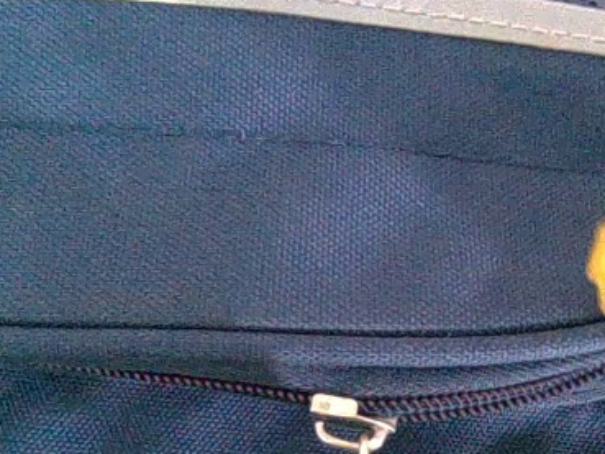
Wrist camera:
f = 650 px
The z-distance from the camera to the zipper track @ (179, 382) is 9.6 cm.
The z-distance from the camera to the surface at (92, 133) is 10.3 cm.
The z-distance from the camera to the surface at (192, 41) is 10.4 cm.
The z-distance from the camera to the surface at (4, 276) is 9.7 cm.
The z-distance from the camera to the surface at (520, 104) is 10.8 cm.
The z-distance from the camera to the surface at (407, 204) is 10.0 cm.
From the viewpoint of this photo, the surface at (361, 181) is 10.0 cm away.
